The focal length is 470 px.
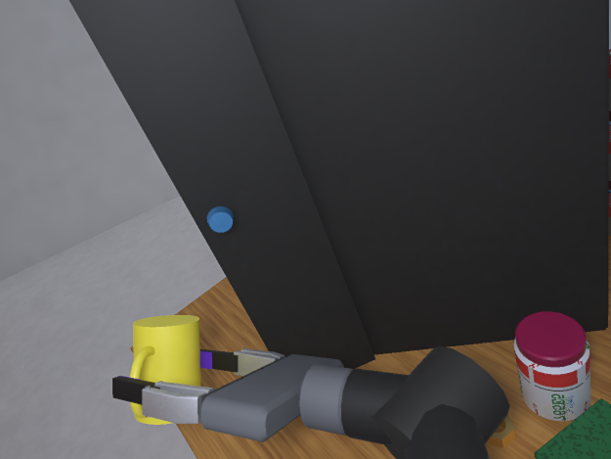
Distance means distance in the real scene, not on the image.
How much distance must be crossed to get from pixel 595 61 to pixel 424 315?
0.348 metres

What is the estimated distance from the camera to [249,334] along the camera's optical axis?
80.5cm

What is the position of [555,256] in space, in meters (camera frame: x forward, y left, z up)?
(0.537, -0.285, -0.031)

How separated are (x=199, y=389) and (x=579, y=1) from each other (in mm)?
453

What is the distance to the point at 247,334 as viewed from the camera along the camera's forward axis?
80.7cm

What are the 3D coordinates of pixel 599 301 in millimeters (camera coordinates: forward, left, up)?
(567, -353, -87)

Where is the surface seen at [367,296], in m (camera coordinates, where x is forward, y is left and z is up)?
(0.613, -0.081, -0.087)

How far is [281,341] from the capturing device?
2.010ft

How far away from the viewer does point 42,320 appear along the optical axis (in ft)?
7.796

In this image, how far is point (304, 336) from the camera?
618 millimetres

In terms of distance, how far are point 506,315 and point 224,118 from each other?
1.398 ft

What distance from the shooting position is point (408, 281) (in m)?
0.589

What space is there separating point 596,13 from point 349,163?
0.249m

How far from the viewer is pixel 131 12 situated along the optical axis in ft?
1.296

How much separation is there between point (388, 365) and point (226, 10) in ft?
1.620

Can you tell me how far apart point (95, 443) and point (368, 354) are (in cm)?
134.8

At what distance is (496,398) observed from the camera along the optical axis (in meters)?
0.344

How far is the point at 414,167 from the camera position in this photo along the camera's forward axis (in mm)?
494
